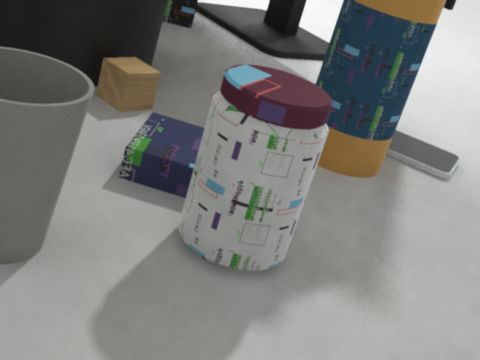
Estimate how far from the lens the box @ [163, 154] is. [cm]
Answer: 54.4 cm.
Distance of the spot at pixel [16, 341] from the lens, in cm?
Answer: 36.2 cm.
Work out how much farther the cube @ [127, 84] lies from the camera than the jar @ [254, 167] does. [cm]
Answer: 22.0 cm.
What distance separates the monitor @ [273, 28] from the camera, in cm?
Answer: 111.5 cm.
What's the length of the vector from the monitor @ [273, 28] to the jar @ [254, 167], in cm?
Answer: 71.7 cm.
